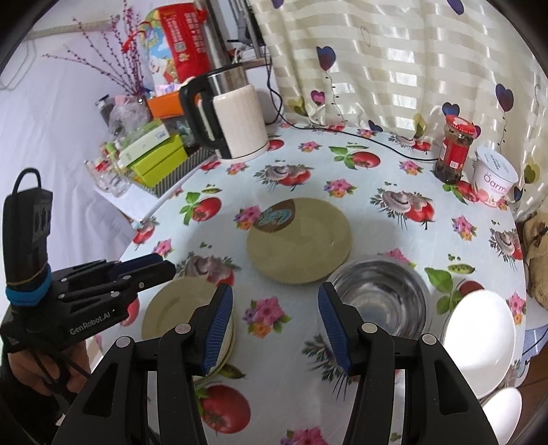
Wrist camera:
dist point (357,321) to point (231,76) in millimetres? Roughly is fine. 481 mm
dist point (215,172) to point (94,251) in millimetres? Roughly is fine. 967 mm
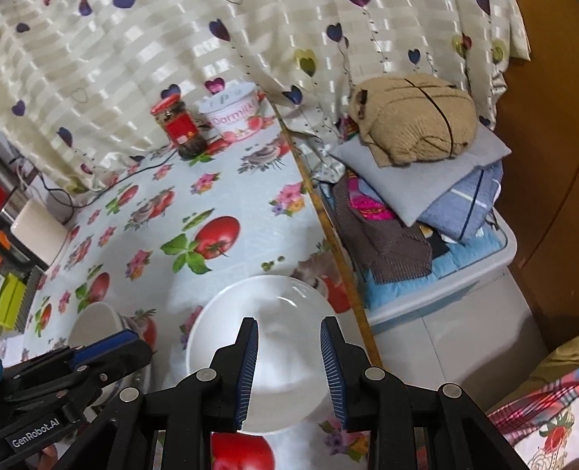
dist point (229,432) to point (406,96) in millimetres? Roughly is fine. 572 mm
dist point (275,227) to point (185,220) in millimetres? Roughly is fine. 155 mm
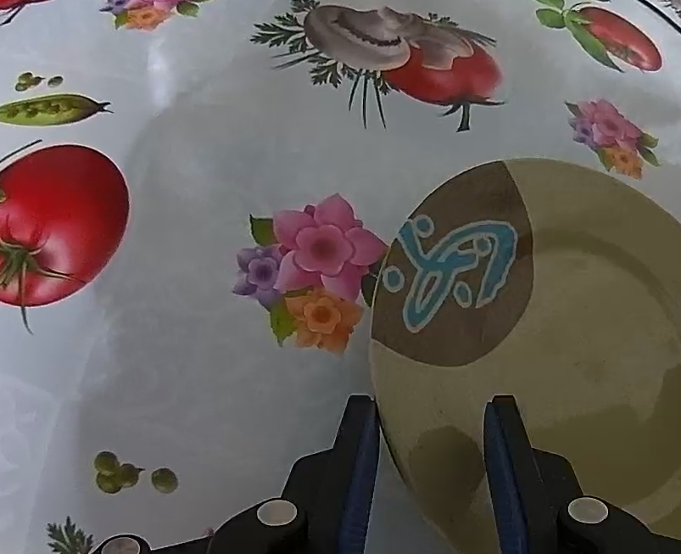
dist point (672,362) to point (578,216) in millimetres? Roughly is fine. 62 mm
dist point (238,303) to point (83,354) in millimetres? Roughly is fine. 54 mm
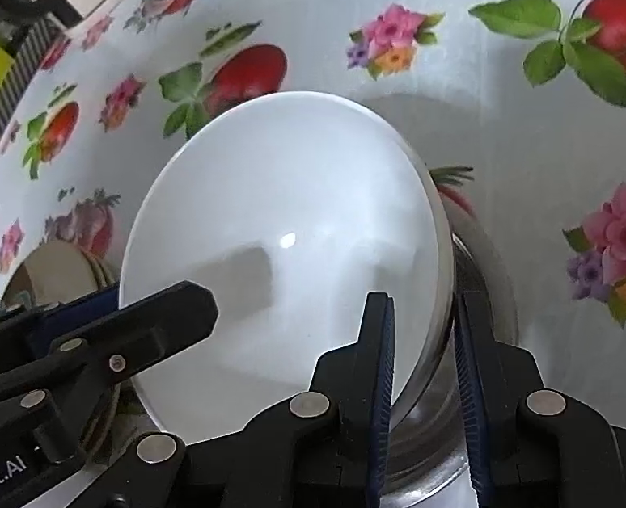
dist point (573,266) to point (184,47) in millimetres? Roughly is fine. 332 mm
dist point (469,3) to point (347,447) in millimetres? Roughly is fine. 251 mm
